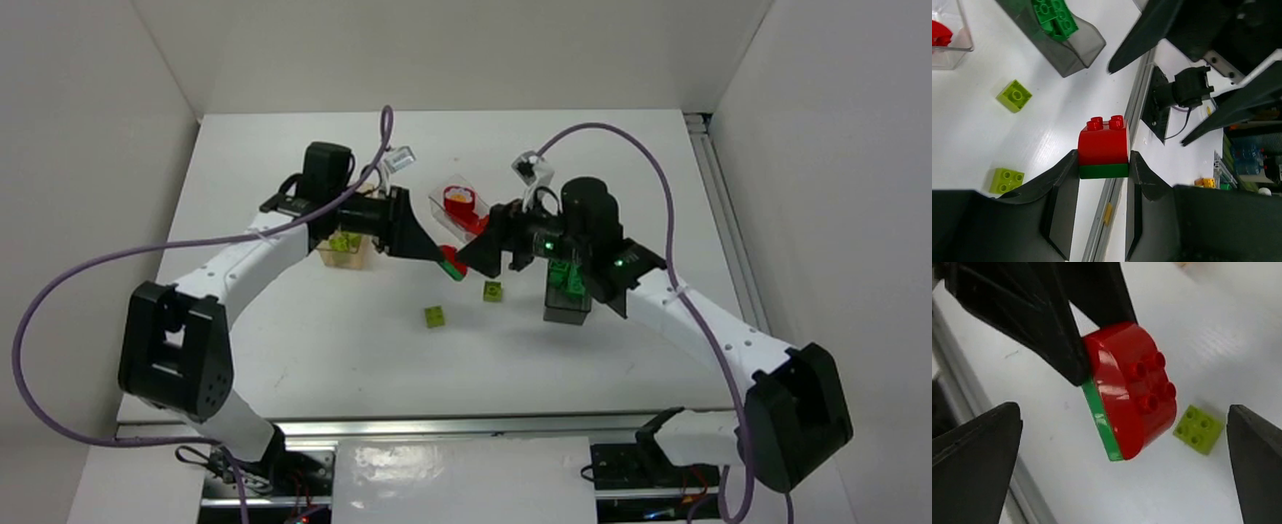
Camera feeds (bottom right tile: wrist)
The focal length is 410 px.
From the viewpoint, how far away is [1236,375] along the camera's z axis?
1.190ft

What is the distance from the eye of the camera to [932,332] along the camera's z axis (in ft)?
2.219

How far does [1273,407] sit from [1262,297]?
0.104m

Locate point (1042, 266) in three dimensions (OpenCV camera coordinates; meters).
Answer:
(-0.028, -0.055, 0.177)

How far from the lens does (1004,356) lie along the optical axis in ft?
1.822

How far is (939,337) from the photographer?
663 millimetres

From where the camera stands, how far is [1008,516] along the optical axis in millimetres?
472

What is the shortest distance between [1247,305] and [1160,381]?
217 mm

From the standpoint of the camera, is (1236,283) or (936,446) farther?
(1236,283)

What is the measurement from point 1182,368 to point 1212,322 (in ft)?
0.174

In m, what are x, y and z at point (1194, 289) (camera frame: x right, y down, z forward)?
(0.090, -0.106, 0.410)

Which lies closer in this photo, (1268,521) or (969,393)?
(1268,521)

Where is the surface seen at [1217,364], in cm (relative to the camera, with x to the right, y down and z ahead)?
(10.3, -2.7, 37.6)

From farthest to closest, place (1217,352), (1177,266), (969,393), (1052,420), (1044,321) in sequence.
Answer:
(969,393)
(1052,420)
(1177,266)
(1217,352)
(1044,321)

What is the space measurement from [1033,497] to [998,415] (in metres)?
0.351

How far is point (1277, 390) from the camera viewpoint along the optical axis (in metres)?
0.338

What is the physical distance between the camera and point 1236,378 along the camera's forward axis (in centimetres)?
36.2

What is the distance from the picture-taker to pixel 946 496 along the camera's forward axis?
100 mm

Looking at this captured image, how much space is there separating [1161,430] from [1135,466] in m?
0.203

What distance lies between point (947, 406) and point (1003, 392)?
0.322 feet

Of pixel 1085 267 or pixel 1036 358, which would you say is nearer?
pixel 1085 267

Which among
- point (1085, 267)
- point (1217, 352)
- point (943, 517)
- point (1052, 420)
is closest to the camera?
point (943, 517)

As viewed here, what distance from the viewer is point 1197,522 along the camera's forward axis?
1.154ft
